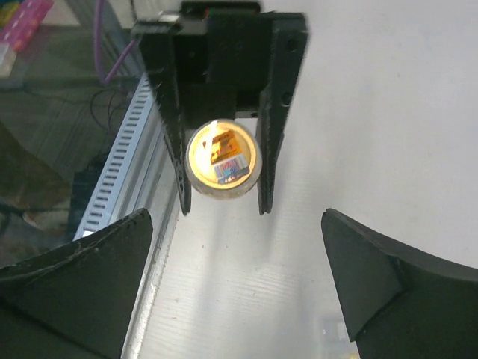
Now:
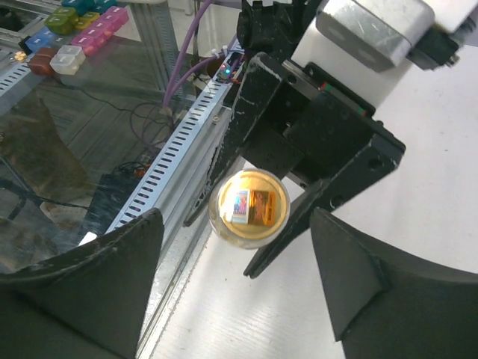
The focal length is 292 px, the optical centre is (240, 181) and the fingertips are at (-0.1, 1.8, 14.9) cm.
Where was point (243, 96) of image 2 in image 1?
[150, 68]
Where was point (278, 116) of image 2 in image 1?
[193, 72]
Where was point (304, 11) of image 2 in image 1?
out of view
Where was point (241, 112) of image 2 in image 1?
[159, 83]
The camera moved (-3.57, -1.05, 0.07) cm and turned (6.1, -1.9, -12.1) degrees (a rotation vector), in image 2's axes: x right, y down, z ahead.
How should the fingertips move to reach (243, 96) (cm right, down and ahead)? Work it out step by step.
In image 1: (150, 68)
Lens distortion: small
Corrected for the turn = (150, 68) rotated by (-6.1, 1.9, 12.1) degrees = (185, 89)
Shift in x = 185 - 243 = -58 px
Pixels from centre = 185 - 240 = -55 px
Depth = (focal length × move right - pixels from centre × move ahead) / shift = (292 × (-3.57) - (-55) × 0.07) / (-58) = (-1042.44 - (-3.85)) / (-58) = -1038.59 / (-58) = 17.9 cm
Right of the camera = (x - centre x) × depth / focal length = (243 - 240) × 17.9 / 292 = 0.2 cm
Down from the camera = (y - centre y) × depth / focal length = (96 - 181) × 17.9 / 292 = -5.2 cm
From the fingertips = (right, down, depth) - fingertips = (0.2, -5.2, 17.9) - (-0.1, 1.8, 14.9) = (0.3, -7.0, 3.0) cm
Between the fingers? no
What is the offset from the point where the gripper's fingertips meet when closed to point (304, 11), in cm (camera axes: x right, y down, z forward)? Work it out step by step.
In image 1: out of view, so can't triangulate
Depth ≈ 26.6 cm
Right of the camera ≈ 5.9 cm
Down from the camera ≈ -15.7 cm
From the fingertips = (right, down, depth) - fingertips = (5.9, -15.7, 26.6) - (-0.1, 1.8, 14.9) = (6.0, -17.5, 11.7) cm
Between the fingers? no
